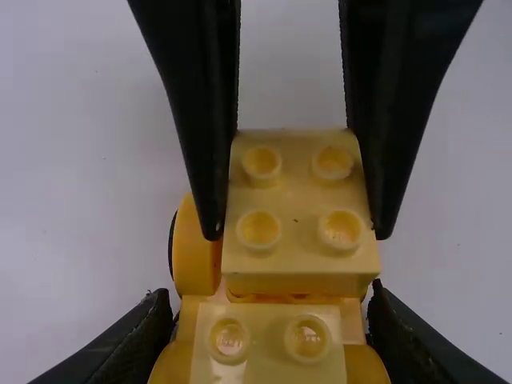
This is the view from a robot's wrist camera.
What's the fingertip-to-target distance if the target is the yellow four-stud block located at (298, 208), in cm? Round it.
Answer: 4 centimetres, roughly.
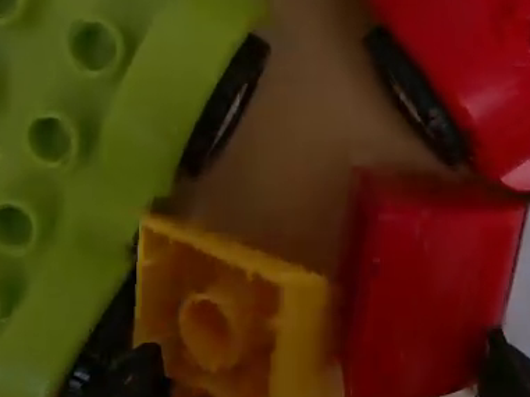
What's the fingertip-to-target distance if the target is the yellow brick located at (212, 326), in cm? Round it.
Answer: 2 centimetres, roughly.
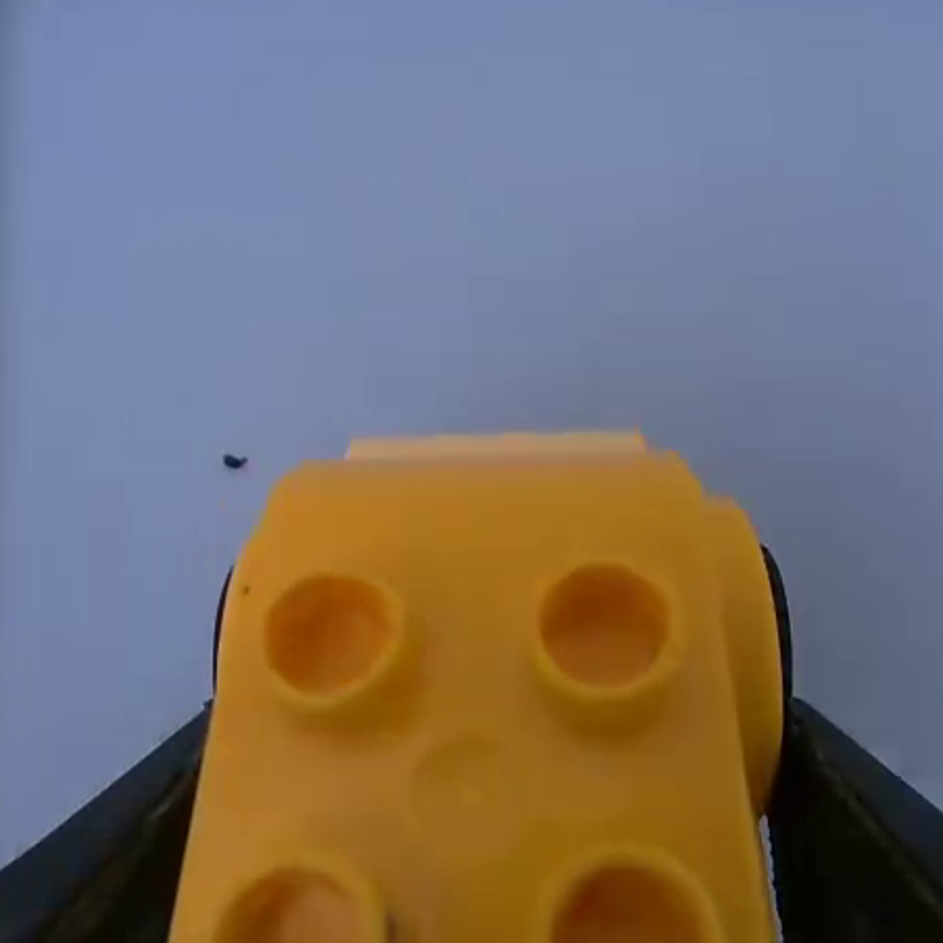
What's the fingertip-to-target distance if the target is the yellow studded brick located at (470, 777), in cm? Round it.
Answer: 3 centimetres, roughly.
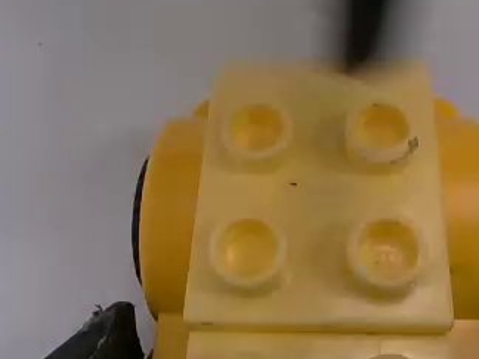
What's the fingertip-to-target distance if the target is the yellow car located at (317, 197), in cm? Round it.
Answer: 3 centimetres, roughly.
